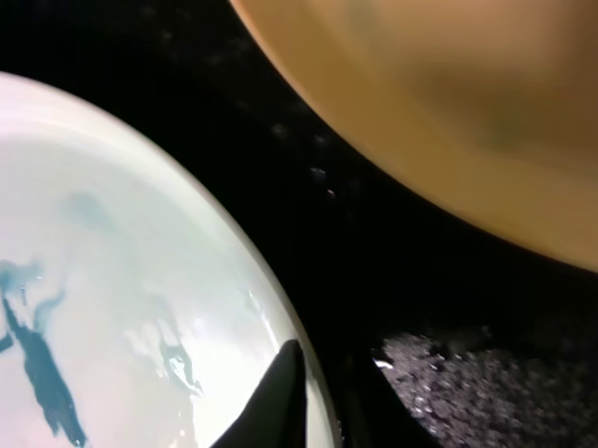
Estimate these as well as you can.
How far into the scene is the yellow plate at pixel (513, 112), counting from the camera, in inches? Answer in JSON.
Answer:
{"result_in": 2.9}
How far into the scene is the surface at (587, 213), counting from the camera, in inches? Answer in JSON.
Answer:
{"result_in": 2.5}
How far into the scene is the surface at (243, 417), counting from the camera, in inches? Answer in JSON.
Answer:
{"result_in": 2.4}
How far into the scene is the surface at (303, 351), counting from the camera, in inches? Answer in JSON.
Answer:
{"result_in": 3.7}
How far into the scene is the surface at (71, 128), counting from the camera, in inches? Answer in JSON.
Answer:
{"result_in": 3.9}
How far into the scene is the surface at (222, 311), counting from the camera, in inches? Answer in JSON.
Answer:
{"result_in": 3.9}
